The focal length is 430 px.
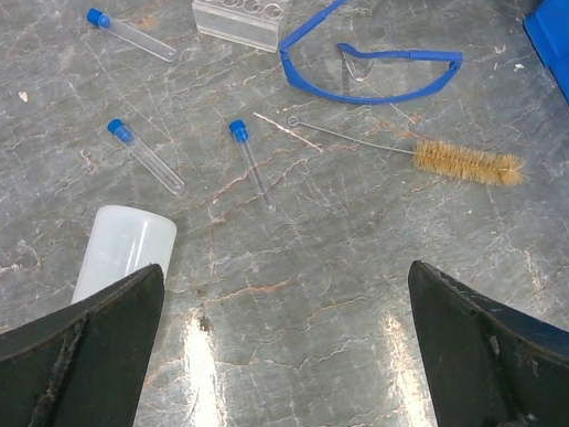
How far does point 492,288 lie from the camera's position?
1.170 ft

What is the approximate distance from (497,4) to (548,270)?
0.261 meters

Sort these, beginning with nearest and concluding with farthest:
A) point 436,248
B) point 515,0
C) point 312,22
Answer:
point 312,22
point 436,248
point 515,0

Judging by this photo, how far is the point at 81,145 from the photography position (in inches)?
14.57

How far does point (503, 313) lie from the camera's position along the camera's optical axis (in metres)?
0.097

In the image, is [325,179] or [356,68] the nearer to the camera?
[325,179]

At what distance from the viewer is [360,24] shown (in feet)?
1.342

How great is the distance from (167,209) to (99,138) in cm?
8.7

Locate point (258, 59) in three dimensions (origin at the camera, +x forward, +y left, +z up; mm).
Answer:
(396, 24, 140)

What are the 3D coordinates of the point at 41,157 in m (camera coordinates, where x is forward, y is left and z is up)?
(0.366, 0.205, 0.047)

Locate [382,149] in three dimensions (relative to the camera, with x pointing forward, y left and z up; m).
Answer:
(0.381, -0.086, 0.056)

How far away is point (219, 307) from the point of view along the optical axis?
344 mm

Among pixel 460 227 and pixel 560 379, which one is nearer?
pixel 560 379

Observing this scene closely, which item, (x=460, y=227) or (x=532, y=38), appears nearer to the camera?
(x=460, y=227)

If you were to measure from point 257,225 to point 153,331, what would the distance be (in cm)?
22.2

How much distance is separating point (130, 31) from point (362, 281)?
304 millimetres

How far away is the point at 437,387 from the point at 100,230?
0.254m

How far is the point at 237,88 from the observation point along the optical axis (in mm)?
388

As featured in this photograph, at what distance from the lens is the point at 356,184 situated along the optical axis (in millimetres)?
373

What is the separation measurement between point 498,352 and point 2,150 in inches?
15.97

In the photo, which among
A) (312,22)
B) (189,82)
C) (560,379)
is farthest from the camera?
(189,82)

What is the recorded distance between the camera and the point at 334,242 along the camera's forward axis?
360 millimetres

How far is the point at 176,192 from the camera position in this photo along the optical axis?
36.4 cm
